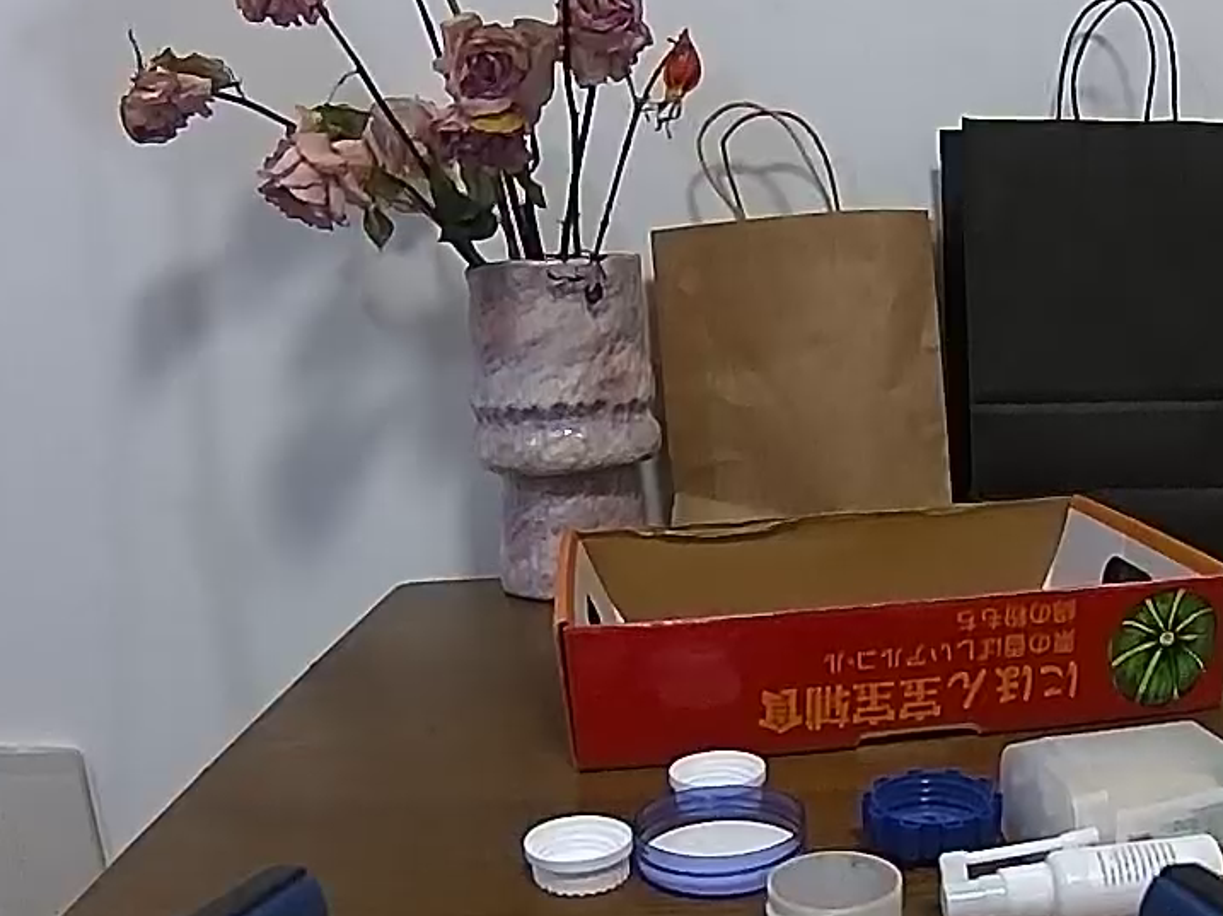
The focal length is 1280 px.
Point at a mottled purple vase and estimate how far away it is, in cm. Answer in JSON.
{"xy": [568, 389], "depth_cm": 85.7}
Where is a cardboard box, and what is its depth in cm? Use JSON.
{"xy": [795, 635], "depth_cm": 57.5}
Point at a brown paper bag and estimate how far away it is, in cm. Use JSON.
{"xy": [795, 328], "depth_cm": 91.0}
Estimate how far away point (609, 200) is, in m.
0.95
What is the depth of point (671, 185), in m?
0.95
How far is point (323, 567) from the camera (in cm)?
102.5
